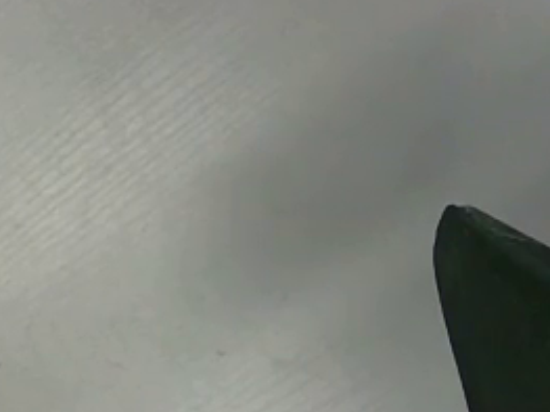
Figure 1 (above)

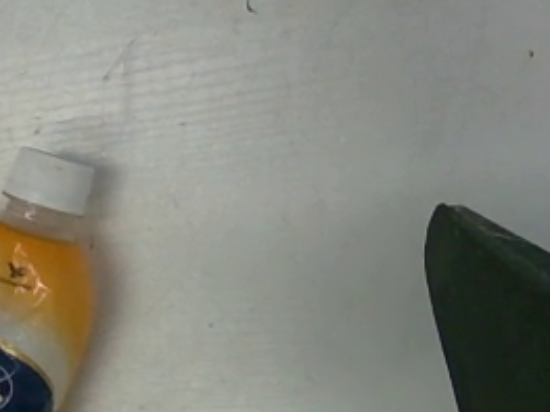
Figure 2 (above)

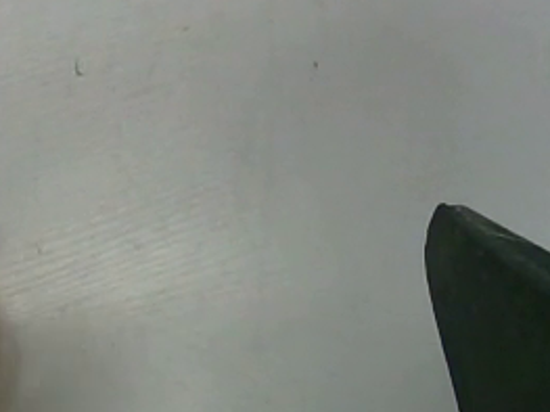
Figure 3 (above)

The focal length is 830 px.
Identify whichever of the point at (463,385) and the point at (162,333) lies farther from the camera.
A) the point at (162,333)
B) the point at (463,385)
A
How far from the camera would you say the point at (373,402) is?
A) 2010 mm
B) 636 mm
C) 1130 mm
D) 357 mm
D
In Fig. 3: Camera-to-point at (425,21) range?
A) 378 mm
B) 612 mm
A
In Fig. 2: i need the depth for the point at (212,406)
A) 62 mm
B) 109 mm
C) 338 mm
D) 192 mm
C
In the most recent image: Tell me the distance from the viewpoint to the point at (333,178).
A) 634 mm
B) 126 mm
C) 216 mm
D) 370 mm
D
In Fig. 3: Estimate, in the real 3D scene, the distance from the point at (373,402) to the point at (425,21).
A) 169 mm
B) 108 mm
A
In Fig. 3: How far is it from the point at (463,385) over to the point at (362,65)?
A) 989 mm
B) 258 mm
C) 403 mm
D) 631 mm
B
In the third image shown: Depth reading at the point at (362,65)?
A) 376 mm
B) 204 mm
A
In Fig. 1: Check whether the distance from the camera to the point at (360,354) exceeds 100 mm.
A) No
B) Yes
B
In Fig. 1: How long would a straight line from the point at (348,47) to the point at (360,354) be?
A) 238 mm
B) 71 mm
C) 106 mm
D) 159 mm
C
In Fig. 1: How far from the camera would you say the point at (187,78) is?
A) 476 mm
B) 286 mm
B
